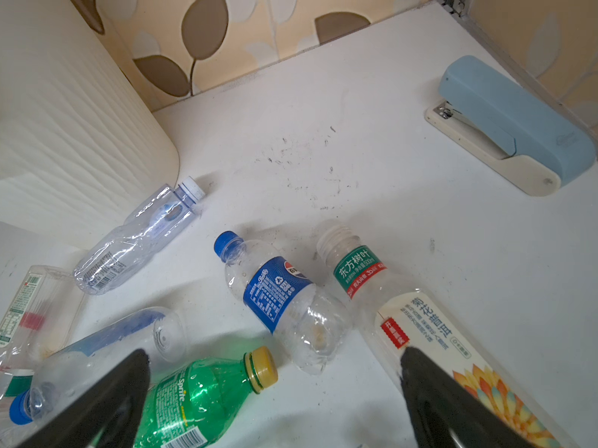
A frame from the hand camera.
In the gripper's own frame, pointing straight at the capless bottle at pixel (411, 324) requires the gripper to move down.
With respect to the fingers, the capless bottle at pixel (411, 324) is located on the right.
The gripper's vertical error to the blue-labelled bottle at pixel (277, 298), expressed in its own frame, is 64 mm down.
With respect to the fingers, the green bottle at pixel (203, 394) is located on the left.
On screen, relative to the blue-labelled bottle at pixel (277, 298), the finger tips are lower.
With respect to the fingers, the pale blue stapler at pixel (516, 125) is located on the right.
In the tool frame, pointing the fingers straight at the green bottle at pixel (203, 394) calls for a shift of 58 mm left and 123 mm down.
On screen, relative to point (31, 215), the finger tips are lower.
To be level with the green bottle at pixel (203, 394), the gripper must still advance 63 mm.
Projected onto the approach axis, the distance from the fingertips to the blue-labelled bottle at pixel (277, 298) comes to 104 mm.
